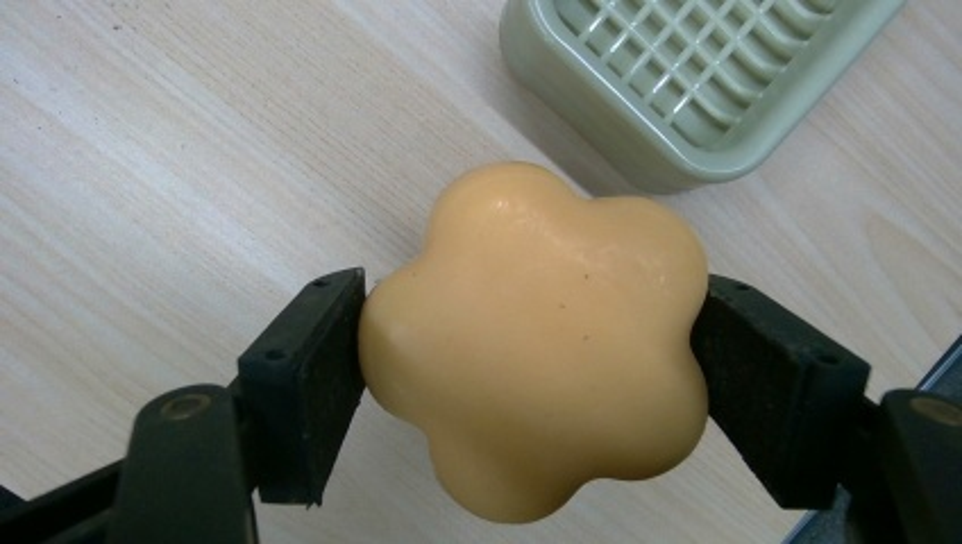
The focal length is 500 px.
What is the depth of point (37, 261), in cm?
15.8
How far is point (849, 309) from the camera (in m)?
0.178
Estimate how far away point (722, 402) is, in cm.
8.4
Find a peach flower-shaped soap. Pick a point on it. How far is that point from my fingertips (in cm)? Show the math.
Where the fingertips would meet: pixel (519, 300), depth: about 11.2 cm
Peach flower-shaped soap: pixel (525, 327), depth: about 7.8 cm
Forward = object depth - fingertip depth = 7.8 - 11.2 = -3.4 cm
Right of the fingertips: about -0.2 cm
Down from the fingertips: about 0.2 cm
Straight-line distance = sqrt(forward^2 + right^2 + down^2) = sqrt((-3.4)^2 + (-0.2)^2 + 0.2^2) = 3.4 cm
